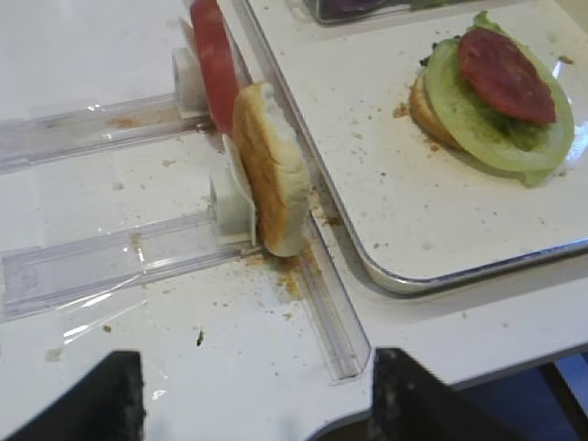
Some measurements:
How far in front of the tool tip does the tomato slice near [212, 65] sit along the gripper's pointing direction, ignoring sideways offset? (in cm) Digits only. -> 22.9
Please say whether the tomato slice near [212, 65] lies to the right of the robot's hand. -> No
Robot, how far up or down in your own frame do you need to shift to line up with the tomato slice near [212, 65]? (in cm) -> 5.1 up
